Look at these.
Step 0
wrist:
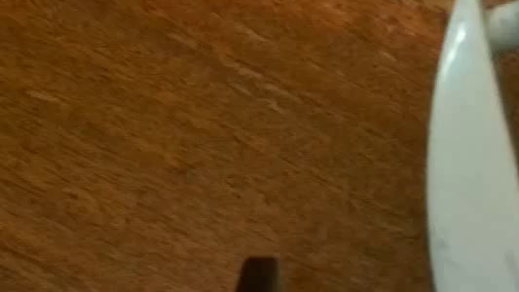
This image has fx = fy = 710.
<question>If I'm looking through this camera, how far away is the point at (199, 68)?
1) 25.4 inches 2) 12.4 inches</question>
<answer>2</answer>
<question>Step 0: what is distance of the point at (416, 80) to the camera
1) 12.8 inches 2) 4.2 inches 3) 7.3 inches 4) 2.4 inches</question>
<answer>1</answer>
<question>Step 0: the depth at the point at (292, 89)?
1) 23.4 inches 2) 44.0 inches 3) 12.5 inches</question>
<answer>3</answer>
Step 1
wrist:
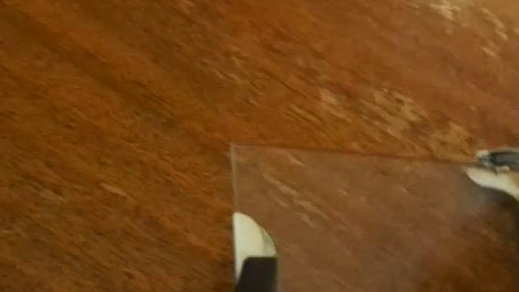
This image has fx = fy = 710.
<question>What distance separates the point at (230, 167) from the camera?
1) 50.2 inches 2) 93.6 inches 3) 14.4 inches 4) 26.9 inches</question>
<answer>3</answer>
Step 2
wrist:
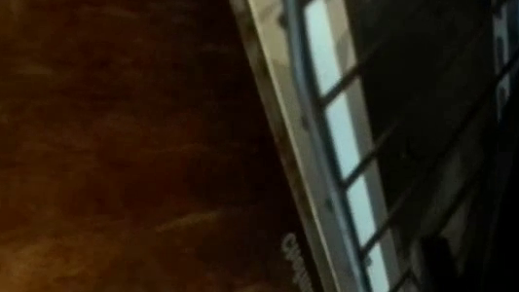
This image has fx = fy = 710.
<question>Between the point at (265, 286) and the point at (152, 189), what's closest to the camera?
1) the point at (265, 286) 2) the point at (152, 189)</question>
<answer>2</answer>
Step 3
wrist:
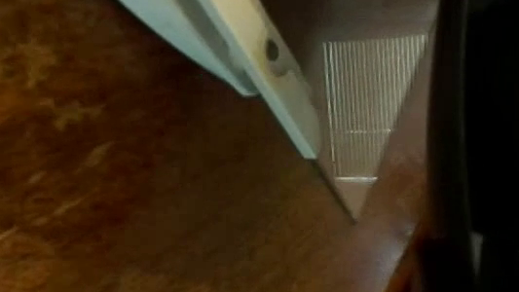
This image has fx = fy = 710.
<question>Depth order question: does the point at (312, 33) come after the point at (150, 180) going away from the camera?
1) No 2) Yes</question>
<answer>2</answer>
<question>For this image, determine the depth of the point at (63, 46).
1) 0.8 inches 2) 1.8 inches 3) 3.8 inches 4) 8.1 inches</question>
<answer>4</answer>
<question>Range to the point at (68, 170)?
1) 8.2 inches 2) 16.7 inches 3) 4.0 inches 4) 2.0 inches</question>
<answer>1</answer>
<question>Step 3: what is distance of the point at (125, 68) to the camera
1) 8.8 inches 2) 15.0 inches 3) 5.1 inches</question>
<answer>1</answer>
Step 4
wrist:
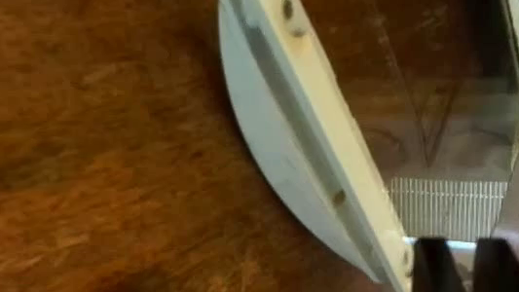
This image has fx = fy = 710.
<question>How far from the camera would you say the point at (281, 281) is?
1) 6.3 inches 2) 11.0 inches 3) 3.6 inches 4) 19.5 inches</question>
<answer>2</answer>
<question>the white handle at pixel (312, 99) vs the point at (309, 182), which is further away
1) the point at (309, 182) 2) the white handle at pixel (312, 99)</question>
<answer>1</answer>
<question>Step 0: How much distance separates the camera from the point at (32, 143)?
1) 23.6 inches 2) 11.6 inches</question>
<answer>2</answer>
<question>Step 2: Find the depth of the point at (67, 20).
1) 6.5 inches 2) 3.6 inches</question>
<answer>1</answer>
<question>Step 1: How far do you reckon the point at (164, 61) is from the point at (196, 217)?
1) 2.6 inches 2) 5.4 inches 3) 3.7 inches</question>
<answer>3</answer>
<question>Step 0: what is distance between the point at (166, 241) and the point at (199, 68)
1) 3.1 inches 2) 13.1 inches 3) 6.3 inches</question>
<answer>1</answer>
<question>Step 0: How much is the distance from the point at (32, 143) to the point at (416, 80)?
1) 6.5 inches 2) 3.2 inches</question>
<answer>1</answer>
